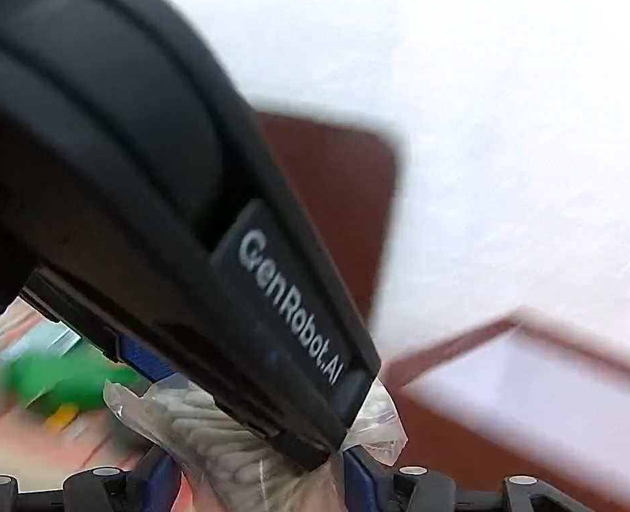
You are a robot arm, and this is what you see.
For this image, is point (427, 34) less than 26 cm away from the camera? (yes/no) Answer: No.
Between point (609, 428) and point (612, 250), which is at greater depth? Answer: Point (612, 250) is further away.
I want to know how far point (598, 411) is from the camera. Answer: Close to 28.9 cm.
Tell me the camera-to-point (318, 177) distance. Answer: 48.2 cm, roughly.
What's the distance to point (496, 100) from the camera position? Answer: Looks like 48.6 cm.
